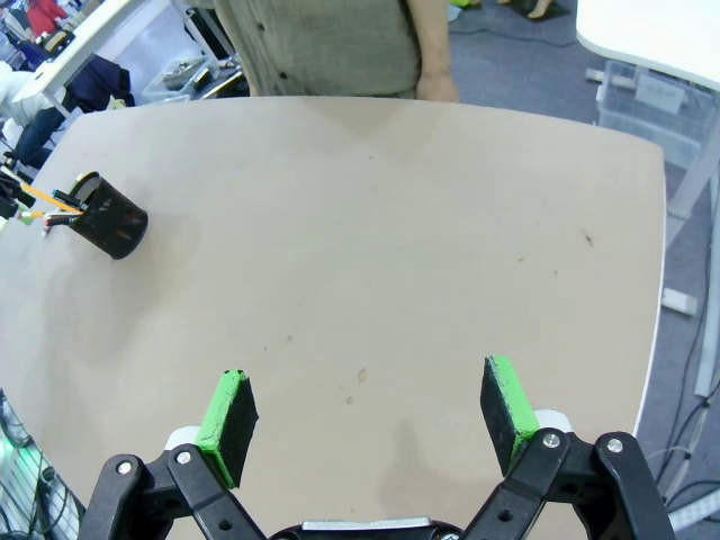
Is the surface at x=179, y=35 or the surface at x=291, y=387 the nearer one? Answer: The surface at x=291, y=387.
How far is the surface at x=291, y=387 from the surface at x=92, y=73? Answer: 108.6 inches.
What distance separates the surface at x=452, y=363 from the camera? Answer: 12.3 inches.
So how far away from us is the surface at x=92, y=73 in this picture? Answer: 78.7 inches.
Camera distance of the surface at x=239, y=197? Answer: 18.3 inches.
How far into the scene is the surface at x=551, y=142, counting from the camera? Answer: 14.5 inches.
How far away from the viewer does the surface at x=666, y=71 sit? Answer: 14.7 inches.
